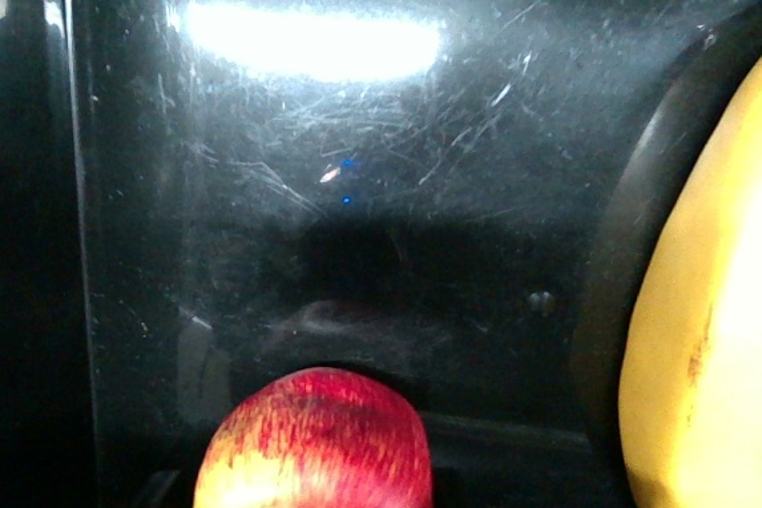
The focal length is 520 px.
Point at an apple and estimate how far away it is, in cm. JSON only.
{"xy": [313, 495], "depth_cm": 11.3}
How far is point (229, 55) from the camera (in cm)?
14.9
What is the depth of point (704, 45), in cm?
14.4
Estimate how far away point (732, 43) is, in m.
0.14
